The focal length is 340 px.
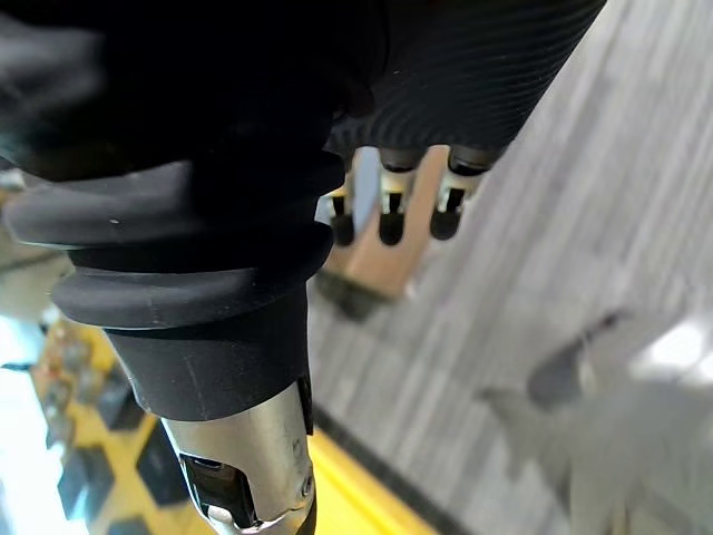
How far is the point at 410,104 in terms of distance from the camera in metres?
0.077

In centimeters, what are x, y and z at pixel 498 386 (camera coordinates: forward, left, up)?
(54.5, -24.5, -17.1)

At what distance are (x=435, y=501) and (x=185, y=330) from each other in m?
0.628

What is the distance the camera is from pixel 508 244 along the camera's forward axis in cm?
59.0

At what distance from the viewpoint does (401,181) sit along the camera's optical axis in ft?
0.502

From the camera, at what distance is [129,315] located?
5.4 centimetres

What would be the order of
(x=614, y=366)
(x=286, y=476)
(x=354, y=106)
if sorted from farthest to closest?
(x=614, y=366)
(x=286, y=476)
(x=354, y=106)

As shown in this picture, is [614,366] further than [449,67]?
Yes

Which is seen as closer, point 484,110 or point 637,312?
point 484,110

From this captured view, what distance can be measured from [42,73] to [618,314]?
0.631 metres

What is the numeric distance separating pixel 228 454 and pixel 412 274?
0.605m

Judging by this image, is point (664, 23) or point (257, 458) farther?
point (664, 23)

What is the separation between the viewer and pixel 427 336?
621 mm

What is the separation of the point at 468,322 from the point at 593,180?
30.9 cm

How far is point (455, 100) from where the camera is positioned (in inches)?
3.00

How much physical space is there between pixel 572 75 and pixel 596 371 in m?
0.521

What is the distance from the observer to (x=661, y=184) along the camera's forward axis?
1.662ft

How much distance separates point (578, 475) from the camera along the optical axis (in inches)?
18.40

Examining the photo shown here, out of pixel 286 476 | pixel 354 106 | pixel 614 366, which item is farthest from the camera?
pixel 614 366

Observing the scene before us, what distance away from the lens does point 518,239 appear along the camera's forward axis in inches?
23.01

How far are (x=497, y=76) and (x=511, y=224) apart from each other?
59.0 cm

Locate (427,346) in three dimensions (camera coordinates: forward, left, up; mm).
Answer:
(618, -147, -120)

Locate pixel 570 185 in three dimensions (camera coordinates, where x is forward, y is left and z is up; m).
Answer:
(0.565, -0.376, 0.160)
